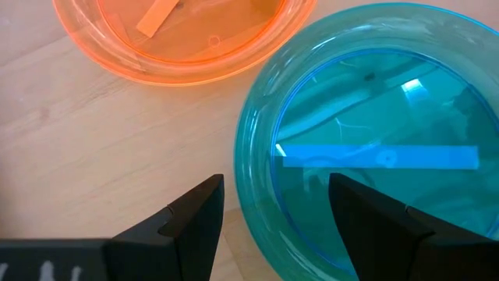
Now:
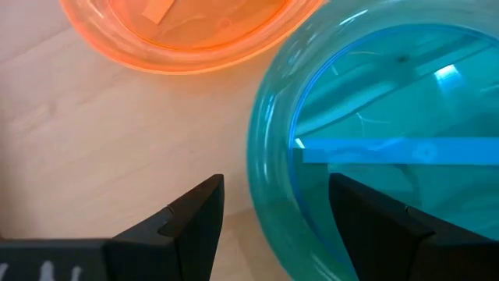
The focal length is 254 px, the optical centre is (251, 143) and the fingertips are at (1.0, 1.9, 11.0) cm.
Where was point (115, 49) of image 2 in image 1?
[110, 59]
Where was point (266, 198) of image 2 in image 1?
[251, 199]
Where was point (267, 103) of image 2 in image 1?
[251, 116]
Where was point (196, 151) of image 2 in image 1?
[185, 157]
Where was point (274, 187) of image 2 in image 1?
[258, 189]
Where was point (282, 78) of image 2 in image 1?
[263, 97]
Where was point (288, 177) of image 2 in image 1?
[270, 179]
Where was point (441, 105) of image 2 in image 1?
[408, 115]
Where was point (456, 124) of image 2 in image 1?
[420, 133]
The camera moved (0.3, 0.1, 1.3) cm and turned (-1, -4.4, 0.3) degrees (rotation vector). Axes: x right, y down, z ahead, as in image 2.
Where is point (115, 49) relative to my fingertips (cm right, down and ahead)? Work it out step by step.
Match in image 1: (110, 59)
Lens distortion: small
Without the rotation = (110, 59) rotated by (1, 4.4, -0.3) degrees = (133, 58)
Disparity in x = 133 − 115 = 18 px
Pixels from centre = 133 − 251 = -118 px
Depth = (focal length × move right − pixels from centre × move ahead) / disparity = (254 × 0.3 − (-118) × 1.3) / 18 = (76.2 − (-153.4)) / 18 = 229.6 / 18 = 12.8 cm
Right of the camera = (x − centre x) × depth / focal length = (115 − 251) × 12.8 / 254 = -6.9 cm
Down from the camera = (y − centre y) × depth / focal length = (49 − 143) × 12.8 / 254 = -4.7 cm
Offset = (right, down, depth) − fingertips = (-6.9, -4.7, 12.8) − (1.0, 1.9, 11.0) = (-7.9, -6.6, 1.8) cm
Between the fingers? no
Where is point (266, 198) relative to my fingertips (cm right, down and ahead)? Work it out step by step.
Match in image 1: (251, 199)
Lens distortion: small
Without the rotation = (251, 199) rotated by (1, 4.4, -0.3) degrees = (271, 194)
Disparity in x = 271 − 266 = 5 px, too small to triangulate
Estimated depth ≈ 11.7 cm
Right of the camera = (x − centre x) × depth / focal length = (266 − 251) × 11.7 / 254 = 0.7 cm
Down from the camera = (y − centre y) × depth / focal length = (198 − 143) × 11.7 / 254 = 2.5 cm
Offset = (right, down, depth) − fingertips = (0.7, 2.5, 11.7) − (1.0, 1.9, 11.0) = (-0.3, 0.6, 0.7) cm
Between the fingers? yes
